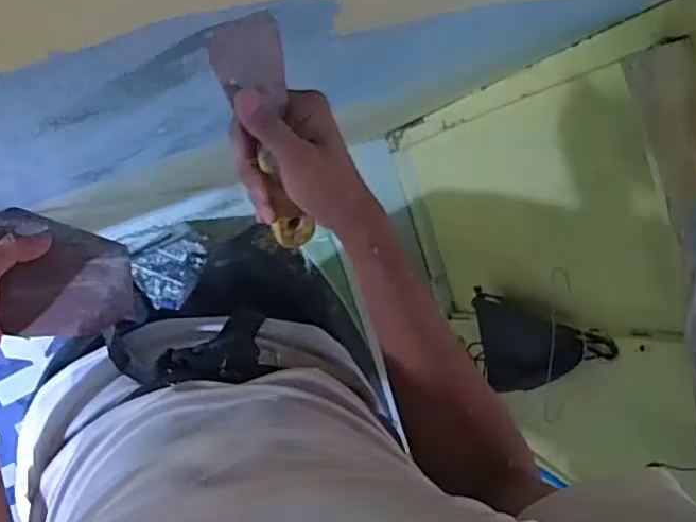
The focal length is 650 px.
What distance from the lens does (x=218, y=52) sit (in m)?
0.399

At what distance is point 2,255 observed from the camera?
38.4 cm

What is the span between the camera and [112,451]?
37.6 cm

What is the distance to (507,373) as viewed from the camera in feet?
6.026

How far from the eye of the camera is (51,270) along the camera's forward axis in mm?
416

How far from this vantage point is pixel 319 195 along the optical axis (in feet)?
1.478

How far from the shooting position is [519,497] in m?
0.452

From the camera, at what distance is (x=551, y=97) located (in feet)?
4.548
